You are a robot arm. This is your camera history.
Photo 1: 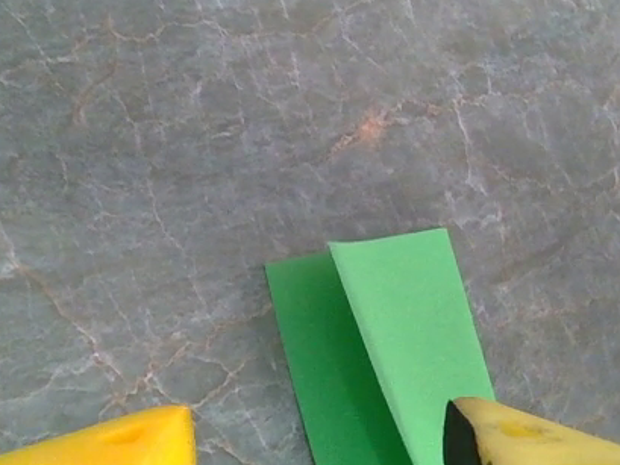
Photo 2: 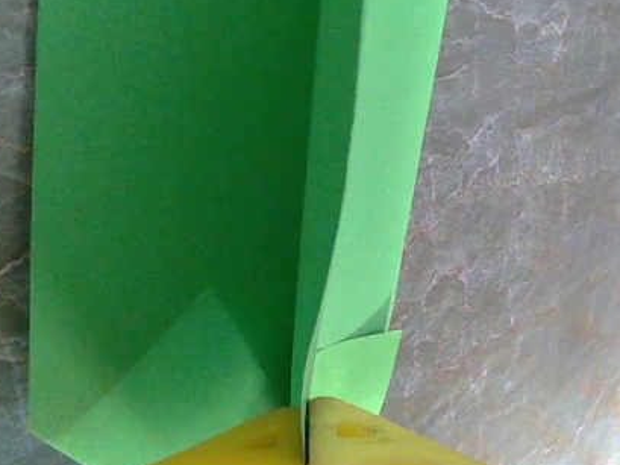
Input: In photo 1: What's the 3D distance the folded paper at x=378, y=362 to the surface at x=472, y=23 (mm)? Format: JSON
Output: {"estimate_mm": 201}
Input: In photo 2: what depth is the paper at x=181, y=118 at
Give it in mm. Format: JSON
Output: {"estimate_mm": 101}
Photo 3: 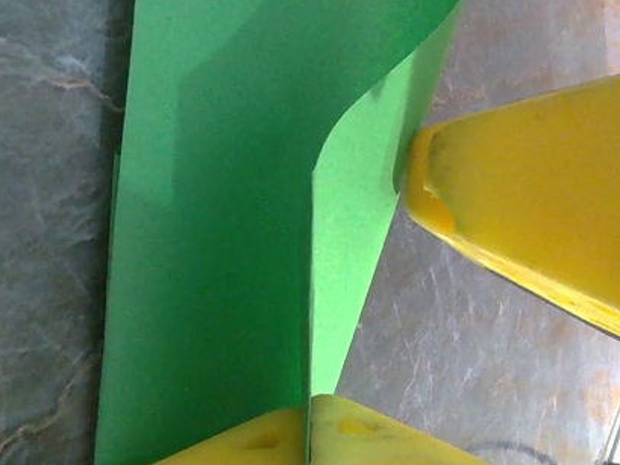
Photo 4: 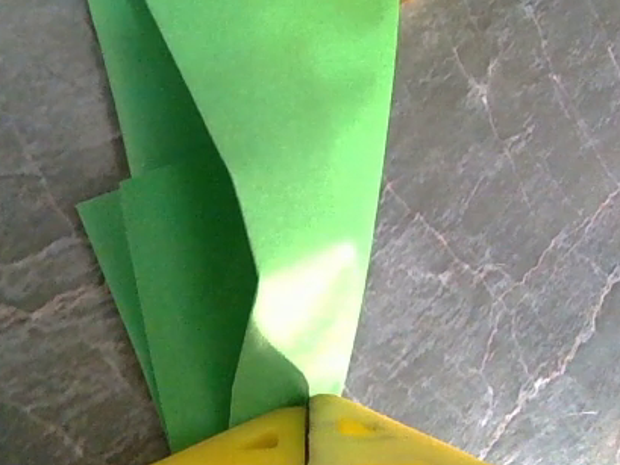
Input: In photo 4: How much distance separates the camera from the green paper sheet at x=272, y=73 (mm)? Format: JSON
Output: {"estimate_mm": 86}
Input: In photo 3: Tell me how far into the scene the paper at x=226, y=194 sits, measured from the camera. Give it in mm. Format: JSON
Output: {"estimate_mm": 98}
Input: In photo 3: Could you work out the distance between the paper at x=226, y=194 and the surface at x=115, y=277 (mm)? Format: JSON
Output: {"estimate_mm": 25}
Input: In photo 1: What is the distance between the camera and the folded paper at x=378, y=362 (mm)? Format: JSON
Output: {"estimate_mm": 232}
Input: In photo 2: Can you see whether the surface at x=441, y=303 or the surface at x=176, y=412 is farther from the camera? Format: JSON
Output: {"estimate": "surface at x=441, y=303"}
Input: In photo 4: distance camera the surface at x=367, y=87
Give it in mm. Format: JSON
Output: {"estimate_mm": 95}
